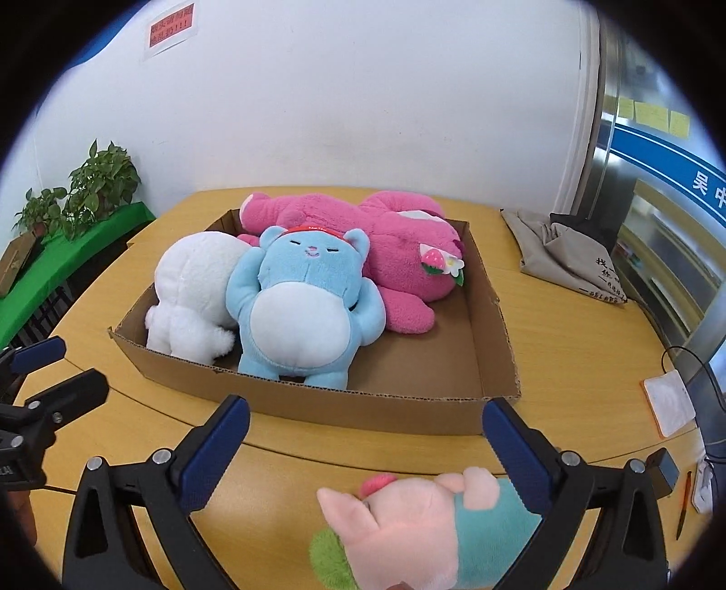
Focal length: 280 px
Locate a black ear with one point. I can't see the black ear here.
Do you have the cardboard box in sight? yes
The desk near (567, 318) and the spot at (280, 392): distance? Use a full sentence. The distance separating the desk near (567, 318) and the spot at (280, 392) is roughly 487 mm.
